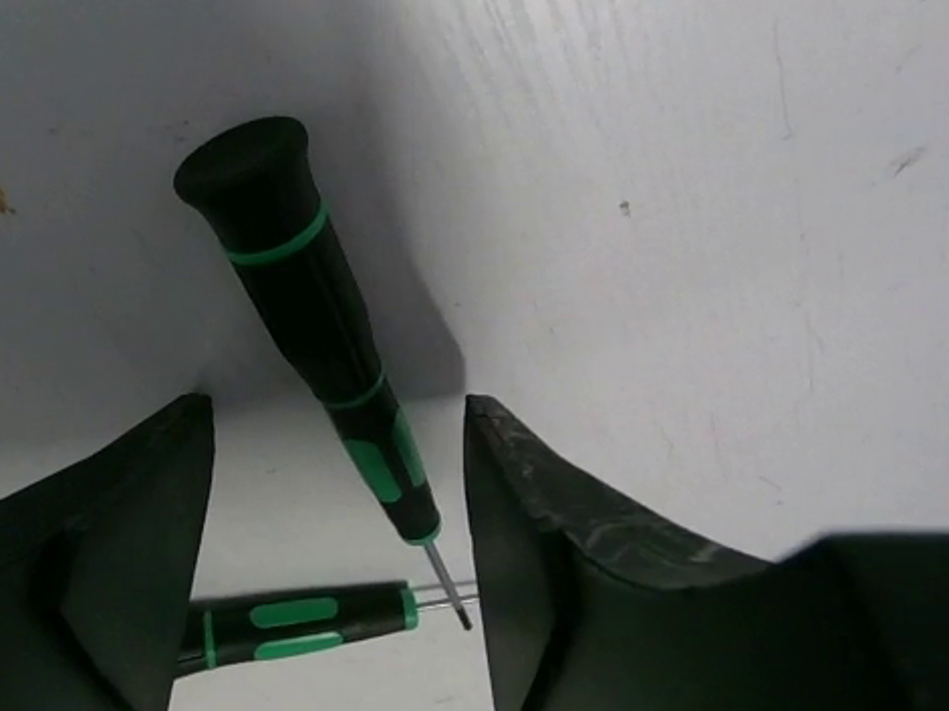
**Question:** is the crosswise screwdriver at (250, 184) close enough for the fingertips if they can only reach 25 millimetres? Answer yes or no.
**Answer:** No

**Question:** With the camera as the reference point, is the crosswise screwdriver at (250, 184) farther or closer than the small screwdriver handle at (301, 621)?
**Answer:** Closer

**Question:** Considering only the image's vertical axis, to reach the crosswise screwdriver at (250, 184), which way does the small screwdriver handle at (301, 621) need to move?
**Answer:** Up

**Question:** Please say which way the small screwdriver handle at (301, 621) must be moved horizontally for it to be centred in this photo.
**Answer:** Right

